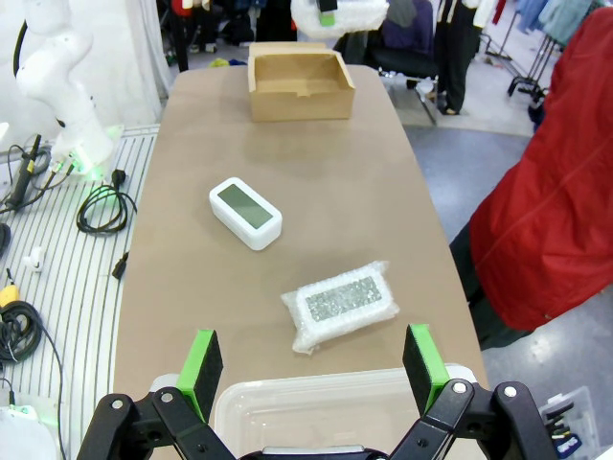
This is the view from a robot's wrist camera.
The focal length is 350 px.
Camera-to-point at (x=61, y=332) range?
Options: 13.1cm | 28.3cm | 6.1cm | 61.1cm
61.1cm
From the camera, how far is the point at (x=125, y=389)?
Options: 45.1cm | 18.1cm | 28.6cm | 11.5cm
45.1cm
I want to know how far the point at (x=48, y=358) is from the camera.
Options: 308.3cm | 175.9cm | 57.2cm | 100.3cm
57.2cm
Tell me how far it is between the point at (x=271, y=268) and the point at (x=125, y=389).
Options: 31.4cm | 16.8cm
31.4cm
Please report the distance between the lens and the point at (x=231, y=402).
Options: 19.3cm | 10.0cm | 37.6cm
37.6cm
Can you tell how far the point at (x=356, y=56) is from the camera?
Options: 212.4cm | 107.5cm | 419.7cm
212.4cm
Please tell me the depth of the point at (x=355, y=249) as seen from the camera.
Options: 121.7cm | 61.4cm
61.4cm
